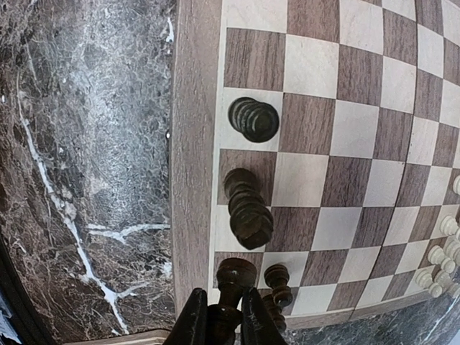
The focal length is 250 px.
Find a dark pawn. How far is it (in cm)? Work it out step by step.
Position in the image: (254, 118)
Opposite edges: (246, 139), (259, 102)
Span in pixels = √((259 - 246)² + (139 - 102)²) = 39 px
Physical span ≈ 1.2 cm
Distance from the camera = focal length × physical span / span in pixels = 250 × 1.2 / 39 = 7.7 cm
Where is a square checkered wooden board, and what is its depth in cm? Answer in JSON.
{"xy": [356, 172], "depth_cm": 12.9}
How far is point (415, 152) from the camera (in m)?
0.13
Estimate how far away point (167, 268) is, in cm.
17.3
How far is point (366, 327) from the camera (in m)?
0.21
